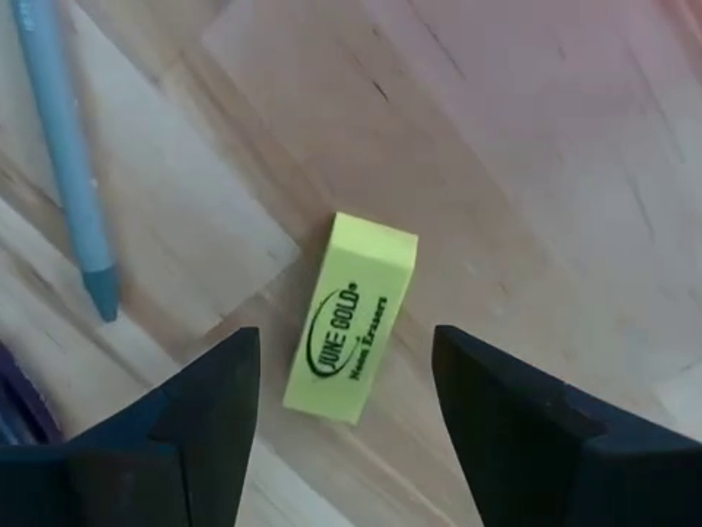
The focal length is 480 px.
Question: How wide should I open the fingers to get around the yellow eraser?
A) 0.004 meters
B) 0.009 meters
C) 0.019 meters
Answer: C)

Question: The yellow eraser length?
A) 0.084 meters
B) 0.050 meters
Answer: B)

